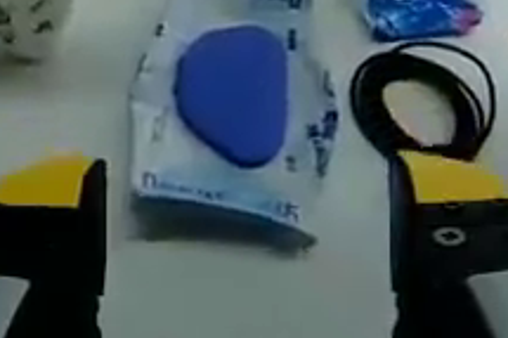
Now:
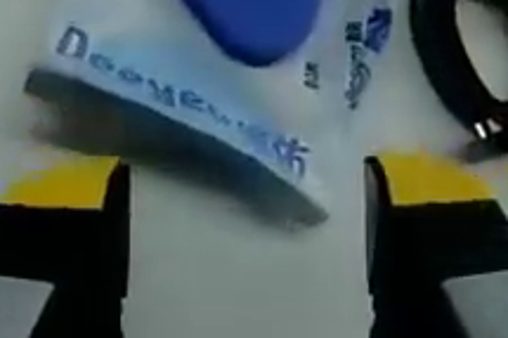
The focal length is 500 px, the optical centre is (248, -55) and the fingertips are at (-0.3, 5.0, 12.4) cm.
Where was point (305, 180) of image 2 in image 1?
[299, 222]
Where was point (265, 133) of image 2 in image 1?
[269, 202]
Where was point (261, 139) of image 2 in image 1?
[267, 206]
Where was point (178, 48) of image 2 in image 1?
[206, 168]
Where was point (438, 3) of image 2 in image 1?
[371, 93]
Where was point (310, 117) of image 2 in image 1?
[295, 188]
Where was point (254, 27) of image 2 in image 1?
[249, 144]
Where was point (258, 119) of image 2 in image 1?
[263, 197]
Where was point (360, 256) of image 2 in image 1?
[381, 257]
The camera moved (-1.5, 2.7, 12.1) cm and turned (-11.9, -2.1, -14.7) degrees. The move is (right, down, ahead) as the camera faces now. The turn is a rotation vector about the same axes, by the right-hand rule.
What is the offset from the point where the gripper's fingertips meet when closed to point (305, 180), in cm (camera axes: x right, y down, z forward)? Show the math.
Match in image 1: (299, 222)
Lens distortion: too large to triangulate
Estimated depth ≈ 14.9 cm
Right of the camera ≈ 1.9 cm
Down from the camera ≈ 7.6 cm
From the fingertips = (right, down, depth) - fingertips = (1.9, 7.6, 14.9) - (-0.3, 5.0, 12.4) = (2.2, 2.6, 2.5) cm
If I closed now, would that point be between the fingertips? no
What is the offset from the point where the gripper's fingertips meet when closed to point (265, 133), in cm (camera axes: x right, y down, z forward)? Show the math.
Match in image 1: (269, 202)
Lens distortion: too large to triangulate
Estimated depth ≈ 15.4 cm
Right of the camera ≈ 0.6 cm
Down from the camera ≈ 6.1 cm
From the fingertips = (right, down, depth) - fingertips = (0.6, 6.1, 15.4) - (-0.3, 5.0, 12.4) = (0.9, 1.1, 3.0) cm
If I closed now, would that point be between the fingertips? no
